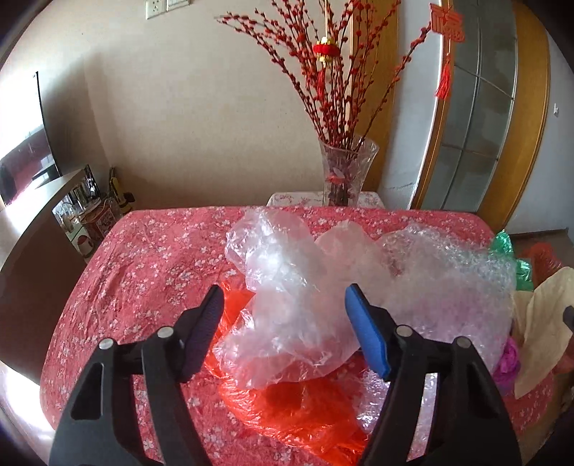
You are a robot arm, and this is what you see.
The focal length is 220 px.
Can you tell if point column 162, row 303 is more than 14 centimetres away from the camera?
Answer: Yes.
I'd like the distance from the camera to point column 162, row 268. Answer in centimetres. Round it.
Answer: 24
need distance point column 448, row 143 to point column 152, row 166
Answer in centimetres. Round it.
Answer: 157
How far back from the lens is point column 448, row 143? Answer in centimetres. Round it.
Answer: 97
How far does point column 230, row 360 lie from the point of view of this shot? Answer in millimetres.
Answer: 105
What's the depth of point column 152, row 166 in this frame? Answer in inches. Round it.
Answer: 30
